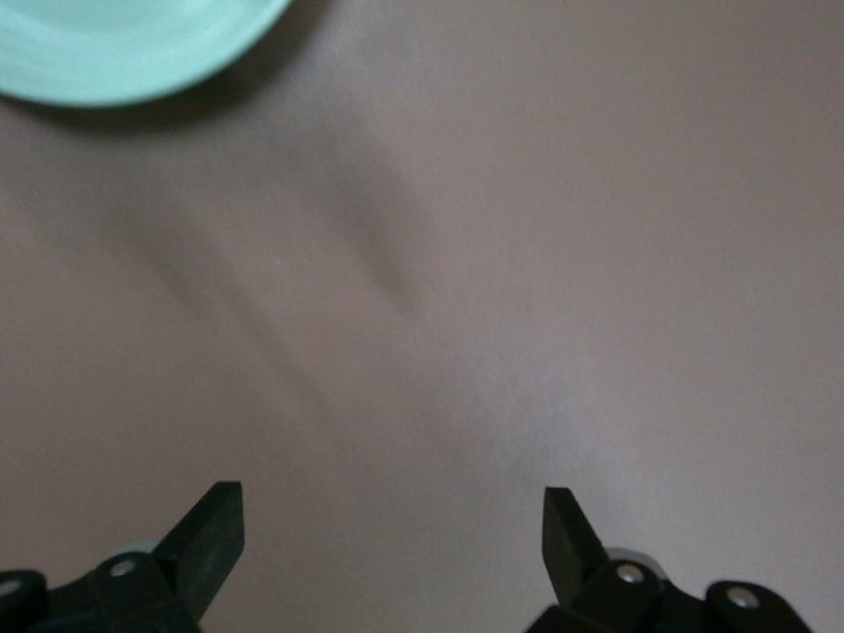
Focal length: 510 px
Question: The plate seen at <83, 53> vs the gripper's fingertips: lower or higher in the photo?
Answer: Higher

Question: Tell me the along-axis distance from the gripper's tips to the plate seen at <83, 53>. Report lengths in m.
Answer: About 0.043 m

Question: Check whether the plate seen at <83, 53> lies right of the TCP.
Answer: No

